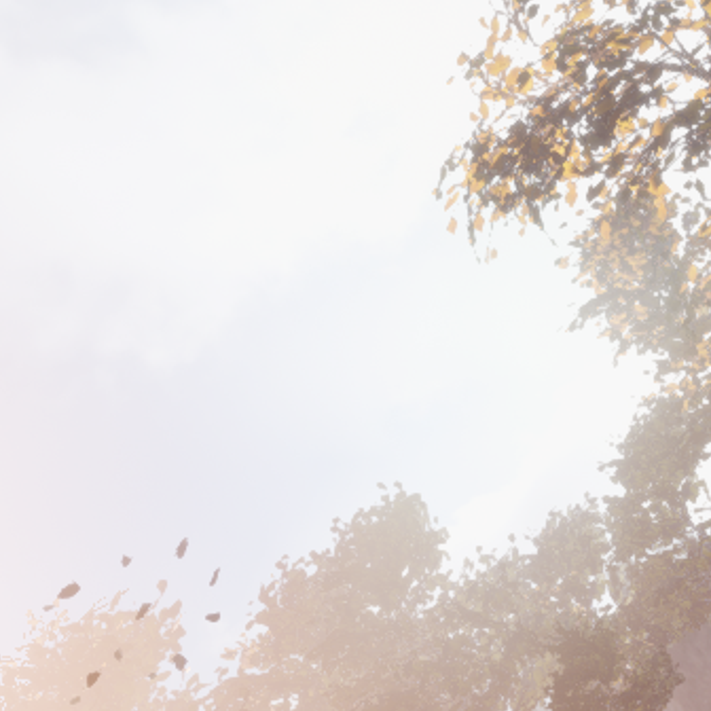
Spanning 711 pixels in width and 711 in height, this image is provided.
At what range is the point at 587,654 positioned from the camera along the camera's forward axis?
120ft

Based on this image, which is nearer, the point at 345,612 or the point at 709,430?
the point at 709,430

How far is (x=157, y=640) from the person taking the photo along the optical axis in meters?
64.2

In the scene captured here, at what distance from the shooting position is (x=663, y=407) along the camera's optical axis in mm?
49644

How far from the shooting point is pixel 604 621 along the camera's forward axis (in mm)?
39046

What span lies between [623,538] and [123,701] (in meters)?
44.1

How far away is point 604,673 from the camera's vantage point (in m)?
36.3

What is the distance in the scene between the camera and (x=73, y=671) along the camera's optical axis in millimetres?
56673

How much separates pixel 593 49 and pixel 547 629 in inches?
1566

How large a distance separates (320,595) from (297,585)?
2.62 meters

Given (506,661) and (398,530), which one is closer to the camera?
(506,661)

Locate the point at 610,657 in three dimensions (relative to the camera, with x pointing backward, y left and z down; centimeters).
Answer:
(-3637, -1333, 1503)

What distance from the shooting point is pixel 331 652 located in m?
55.4

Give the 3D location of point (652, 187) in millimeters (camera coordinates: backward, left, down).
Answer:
(-29530, -13927, -7899)

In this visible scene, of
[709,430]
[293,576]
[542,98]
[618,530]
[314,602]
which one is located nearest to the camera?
[542,98]

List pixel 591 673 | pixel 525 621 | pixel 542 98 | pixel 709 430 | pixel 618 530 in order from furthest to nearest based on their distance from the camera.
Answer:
pixel 618 530
pixel 525 621
pixel 709 430
pixel 591 673
pixel 542 98

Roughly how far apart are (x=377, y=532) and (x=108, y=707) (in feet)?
80.5

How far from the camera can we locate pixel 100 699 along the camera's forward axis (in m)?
56.8

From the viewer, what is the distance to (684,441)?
54425 mm

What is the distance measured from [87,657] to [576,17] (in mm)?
56839

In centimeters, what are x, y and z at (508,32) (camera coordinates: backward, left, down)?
(-2522, -628, -1308)

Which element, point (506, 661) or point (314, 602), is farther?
point (314, 602)

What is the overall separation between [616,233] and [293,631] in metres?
49.1
